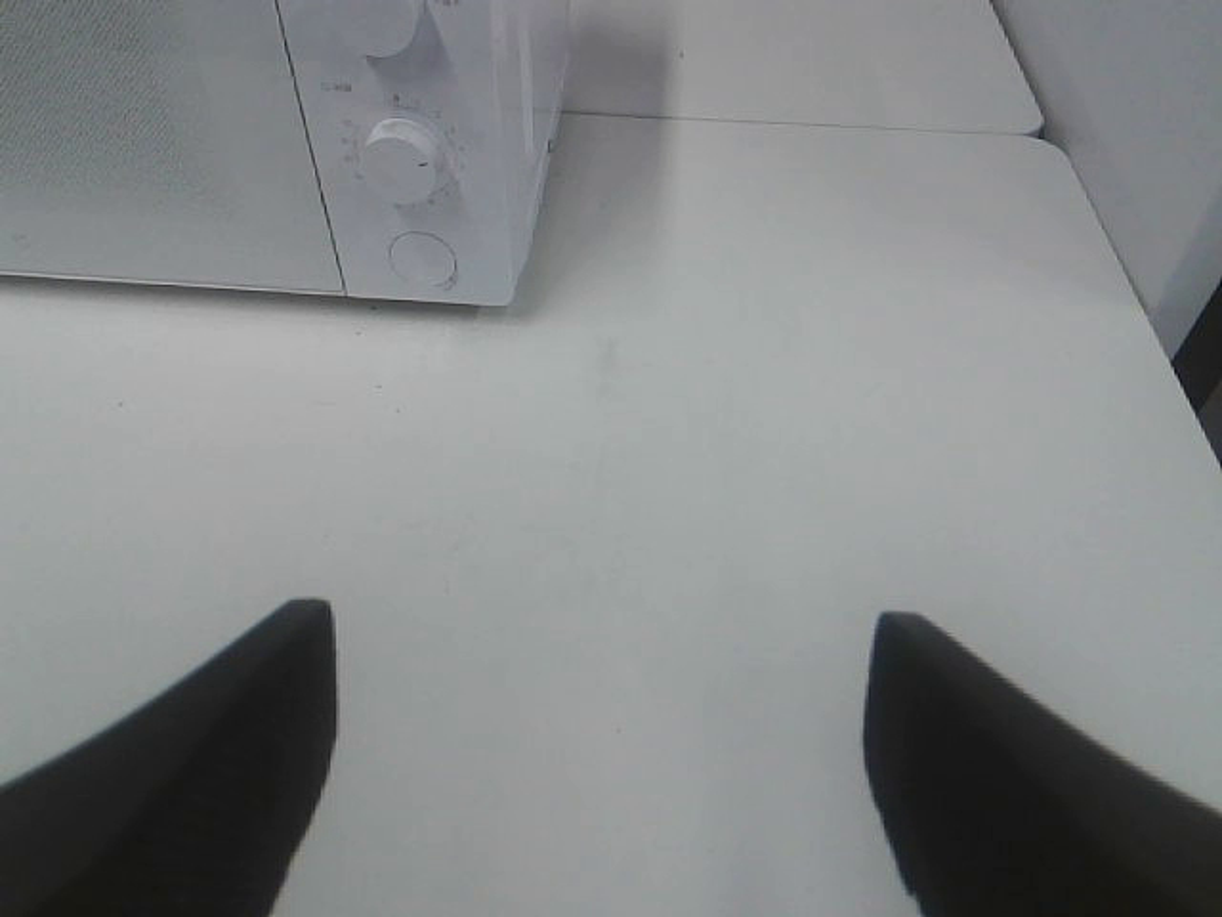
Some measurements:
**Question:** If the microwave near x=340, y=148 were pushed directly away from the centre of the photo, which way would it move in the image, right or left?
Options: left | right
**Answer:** left

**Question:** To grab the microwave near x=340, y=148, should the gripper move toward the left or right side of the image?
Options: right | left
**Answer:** left

